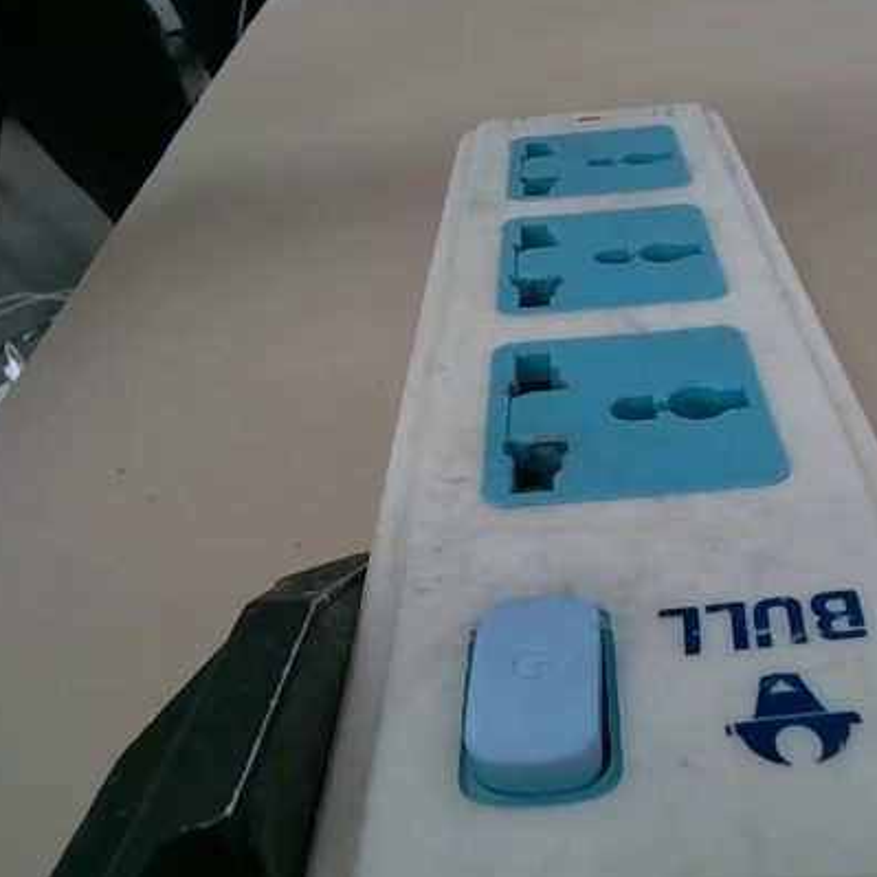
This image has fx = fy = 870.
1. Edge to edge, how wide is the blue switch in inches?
About 0.4 inches.
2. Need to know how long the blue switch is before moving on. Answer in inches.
I'd guess 0.6 inches.
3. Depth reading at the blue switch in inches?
That's 2.7 inches.
